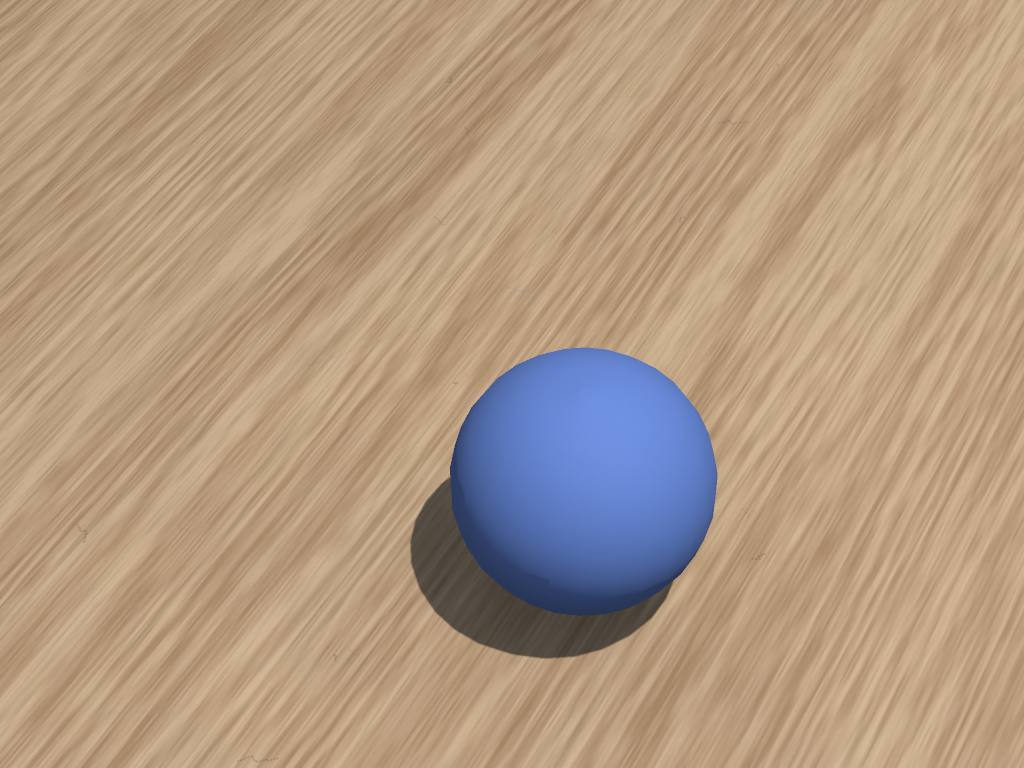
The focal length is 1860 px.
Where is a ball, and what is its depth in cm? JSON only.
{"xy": [583, 481], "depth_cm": 30.6}
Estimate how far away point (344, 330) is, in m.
0.386
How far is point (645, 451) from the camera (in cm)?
30.8
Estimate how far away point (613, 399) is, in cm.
31.1
